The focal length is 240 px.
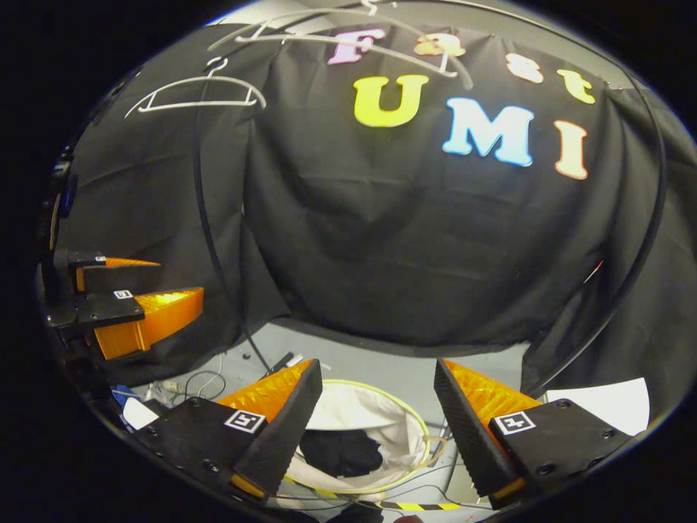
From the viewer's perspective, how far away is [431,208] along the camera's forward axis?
2.538 feet

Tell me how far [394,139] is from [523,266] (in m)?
0.764

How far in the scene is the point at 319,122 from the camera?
0.767 m

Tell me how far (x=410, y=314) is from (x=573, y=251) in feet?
2.630

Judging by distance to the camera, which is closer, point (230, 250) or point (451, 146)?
point (451, 146)

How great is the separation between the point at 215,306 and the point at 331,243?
2.035ft

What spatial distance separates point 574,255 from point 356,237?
0.937 meters

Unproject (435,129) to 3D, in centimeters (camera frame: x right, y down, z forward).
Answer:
(29.1, -54.5, 67.1)

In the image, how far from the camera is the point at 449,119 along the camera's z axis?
25.16 inches

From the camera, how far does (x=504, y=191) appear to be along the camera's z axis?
2.182 ft

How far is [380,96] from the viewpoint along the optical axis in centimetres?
69.3

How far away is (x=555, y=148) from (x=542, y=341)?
1117 millimetres

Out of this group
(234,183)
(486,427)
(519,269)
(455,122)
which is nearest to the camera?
(486,427)

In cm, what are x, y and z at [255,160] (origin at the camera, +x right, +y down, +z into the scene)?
(-41.6, -49.0, 87.1)

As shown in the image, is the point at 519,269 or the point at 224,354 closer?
the point at 519,269

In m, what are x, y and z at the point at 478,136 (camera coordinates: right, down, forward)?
(0.442, -0.520, 0.625)

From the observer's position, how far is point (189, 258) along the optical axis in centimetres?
76.0

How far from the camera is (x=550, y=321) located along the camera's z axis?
2.708ft

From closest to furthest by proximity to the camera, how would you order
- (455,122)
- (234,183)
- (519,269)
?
(455,122) < (519,269) < (234,183)

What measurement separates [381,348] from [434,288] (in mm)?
431

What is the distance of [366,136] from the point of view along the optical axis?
74.7cm

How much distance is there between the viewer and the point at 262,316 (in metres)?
1.106

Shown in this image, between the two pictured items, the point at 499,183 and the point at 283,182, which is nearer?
the point at 499,183
